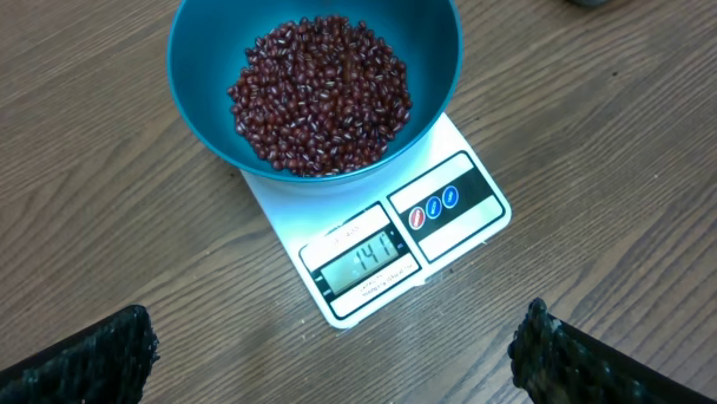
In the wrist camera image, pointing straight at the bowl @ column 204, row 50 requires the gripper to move up.
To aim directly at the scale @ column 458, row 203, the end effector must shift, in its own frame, down.
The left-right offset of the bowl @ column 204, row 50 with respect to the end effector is 87 millimeters left.
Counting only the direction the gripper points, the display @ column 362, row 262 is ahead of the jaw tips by 146 millimeters.
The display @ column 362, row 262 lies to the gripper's right.
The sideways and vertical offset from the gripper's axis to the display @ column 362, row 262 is 15 millimeters right and 88 millimeters down.
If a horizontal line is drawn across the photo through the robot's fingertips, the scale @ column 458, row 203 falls above it.
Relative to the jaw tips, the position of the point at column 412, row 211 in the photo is higher.
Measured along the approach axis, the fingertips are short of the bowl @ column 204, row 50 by 189 millimeters.
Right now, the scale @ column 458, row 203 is 198 millimeters from the gripper tips.
